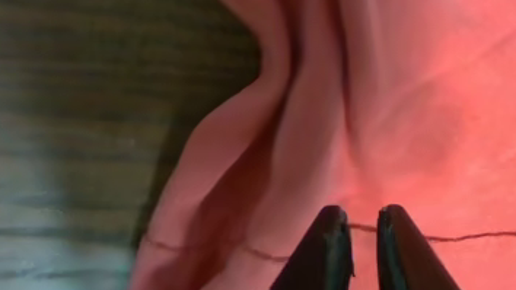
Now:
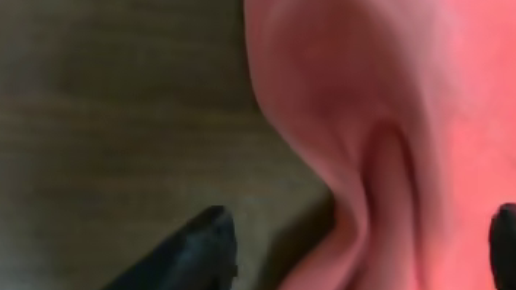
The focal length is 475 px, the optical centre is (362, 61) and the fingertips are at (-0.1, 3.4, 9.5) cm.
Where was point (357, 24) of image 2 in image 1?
out of view
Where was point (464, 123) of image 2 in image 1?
out of view
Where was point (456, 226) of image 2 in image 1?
[393, 77]
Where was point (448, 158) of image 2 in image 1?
[387, 5]
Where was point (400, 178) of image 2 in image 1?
[323, 17]
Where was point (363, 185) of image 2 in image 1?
[285, 23]
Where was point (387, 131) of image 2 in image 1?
out of view
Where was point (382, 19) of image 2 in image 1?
out of view
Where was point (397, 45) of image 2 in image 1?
out of view
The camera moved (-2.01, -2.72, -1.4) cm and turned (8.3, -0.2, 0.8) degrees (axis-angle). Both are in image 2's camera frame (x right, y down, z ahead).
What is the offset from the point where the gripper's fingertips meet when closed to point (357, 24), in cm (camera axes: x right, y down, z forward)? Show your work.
Same point in image 1: out of view, so can't triangulate
Estimated depth ~ 13.3 cm
Right of the camera = (x - centre x) * depth / focal length = (357 - 362) * 13.3 / 475 = -0.1 cm
Down from the camera = (y - centre y) * depth / focal length = (24 - 61) * 13.3 / 475 = -1.0 cm
Offset = (right, down, depth) - fingertips = (-0.1, -1.0, 13.3) - (-0.1, 3.4, 9.5) = (0.0, -4.4, 3.8) cm
Between the fingers? no
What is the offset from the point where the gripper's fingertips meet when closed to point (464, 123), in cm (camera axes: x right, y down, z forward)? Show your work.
Same point in image 1: out of view, so can't triangulate
Estimated depth ~ 15.8 cm
Right of the camera = (x - centre x) * depth / focal length = (464 - 362) * 15.8 / 475 = 3.4 cm
Down from the camera = (y - centre y) * depth / focal length = (123 - 61) * 15.8 / 475 = 2.1 cm
Offset = (right, down, depth) - fingertips = (3.4, 2.1, 15.8) - (-0.1, 3.4, 9.5) = (3.5, -1.3, 6.3) cm
Between the fingers? no
